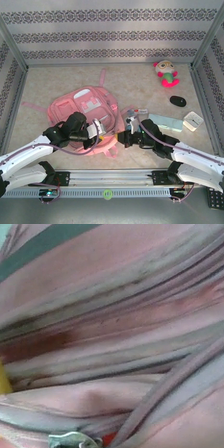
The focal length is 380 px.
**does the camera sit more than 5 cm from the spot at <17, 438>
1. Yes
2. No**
1.

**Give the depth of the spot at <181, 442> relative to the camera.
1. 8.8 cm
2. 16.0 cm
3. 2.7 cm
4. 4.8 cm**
1.

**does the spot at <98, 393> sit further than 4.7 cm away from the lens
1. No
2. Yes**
2.

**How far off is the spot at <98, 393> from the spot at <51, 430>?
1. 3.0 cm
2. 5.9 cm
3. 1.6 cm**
3.

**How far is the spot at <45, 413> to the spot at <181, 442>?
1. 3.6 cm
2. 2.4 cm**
1.

